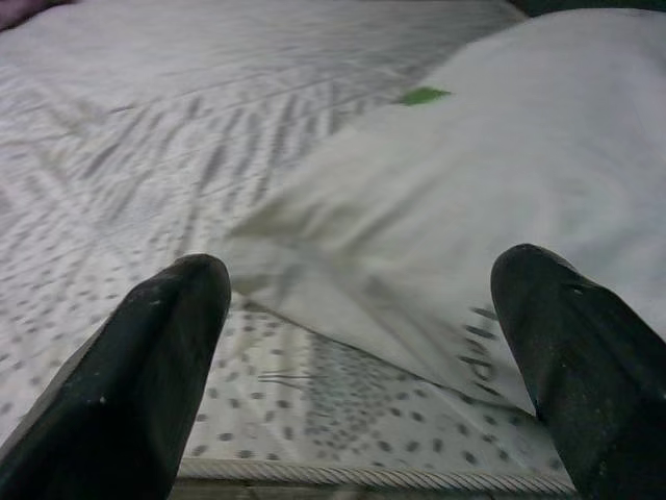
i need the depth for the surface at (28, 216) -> 43.6 cm
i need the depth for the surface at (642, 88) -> 26.5 cm
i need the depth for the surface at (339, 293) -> 31.3 cm
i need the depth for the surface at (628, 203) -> 20.7 cm
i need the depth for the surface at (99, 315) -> 33.7 cm
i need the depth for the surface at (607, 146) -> 23.4 cm
